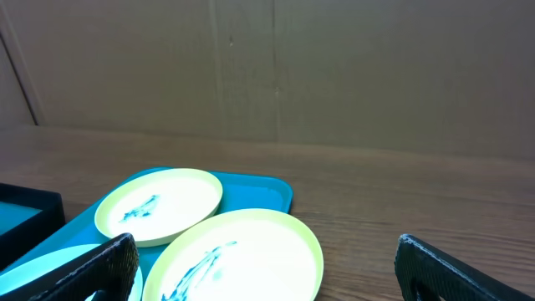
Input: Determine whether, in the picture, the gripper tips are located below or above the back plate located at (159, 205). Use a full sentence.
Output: In the picture, the gripper tips are below the back plate located at (159, 205).
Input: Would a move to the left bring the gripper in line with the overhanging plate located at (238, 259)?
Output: Yes.
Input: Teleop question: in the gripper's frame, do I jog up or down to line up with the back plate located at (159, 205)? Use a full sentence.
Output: In gripper coordinates, the vertical direction toward the back plate located at (159, 205) is down.
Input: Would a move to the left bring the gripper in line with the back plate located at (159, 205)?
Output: Yes.
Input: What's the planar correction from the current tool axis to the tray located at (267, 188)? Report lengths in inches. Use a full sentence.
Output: To center the tray located at (267, 188) on the tool axis, the gripper moves 0.1 inches right and 7.1 inches down.
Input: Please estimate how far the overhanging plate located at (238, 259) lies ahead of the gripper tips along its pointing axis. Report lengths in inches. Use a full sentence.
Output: In the gripper's forward direction, the gap from the tips to the overhanging plate located at (238, 259) measures 6.4 inches.
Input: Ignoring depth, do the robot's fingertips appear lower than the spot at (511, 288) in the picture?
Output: No.
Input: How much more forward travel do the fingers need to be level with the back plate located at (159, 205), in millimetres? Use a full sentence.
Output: The remaining forward travel before the fingers are even with the back plate located at (159, 205) is 279 millimetres.
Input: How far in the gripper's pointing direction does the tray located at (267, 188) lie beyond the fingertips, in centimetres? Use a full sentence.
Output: The approach depth from the fingertips to the tray located at (267, 188) is about 32.1 centimetres.
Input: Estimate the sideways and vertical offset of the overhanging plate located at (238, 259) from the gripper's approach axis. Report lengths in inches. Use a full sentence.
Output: The in-plane displacement from the gripper axis to the overhanging plate located at (238, 259) amounts to 1.3 inches left and 7.0 inches down.
